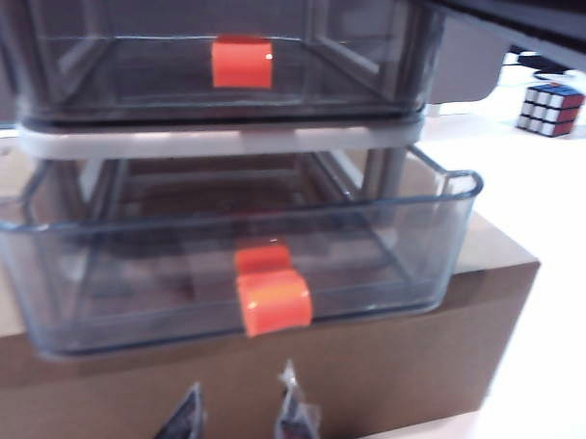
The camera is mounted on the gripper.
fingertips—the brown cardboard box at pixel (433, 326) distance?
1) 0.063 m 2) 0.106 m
2
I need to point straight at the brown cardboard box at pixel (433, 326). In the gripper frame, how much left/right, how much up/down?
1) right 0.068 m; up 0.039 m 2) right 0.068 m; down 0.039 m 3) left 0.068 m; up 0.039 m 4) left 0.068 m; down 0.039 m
2
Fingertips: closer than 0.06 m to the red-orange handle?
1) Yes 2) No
1
